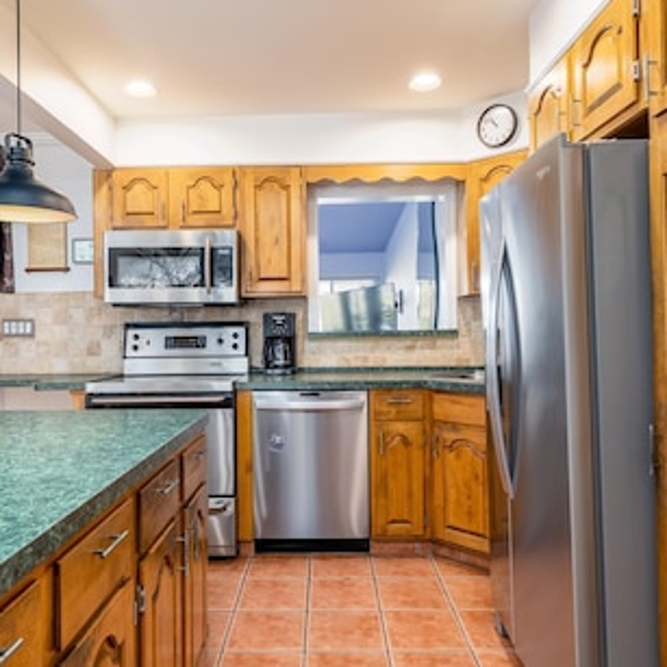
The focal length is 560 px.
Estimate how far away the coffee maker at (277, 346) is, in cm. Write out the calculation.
Edge pixels: (279, 312), (279, 372)
True size ≈ 36.9 cm
Apparent size = 372 - 312 = 60 px
Depth = focal length * true size / apparent size = 560 * 36.9 / 60 = 344.4 cm
